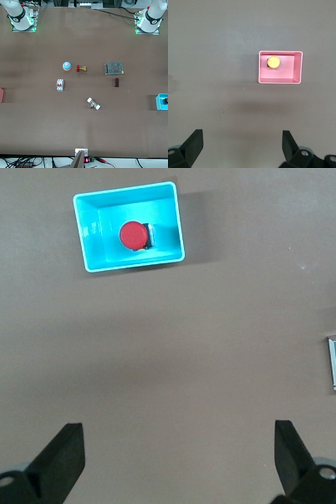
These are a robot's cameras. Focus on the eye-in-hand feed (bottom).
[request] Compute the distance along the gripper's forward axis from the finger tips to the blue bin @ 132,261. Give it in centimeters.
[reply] 34.8 centimeters forward.
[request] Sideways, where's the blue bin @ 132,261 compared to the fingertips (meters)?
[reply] Just about 0.097 meters to the left.
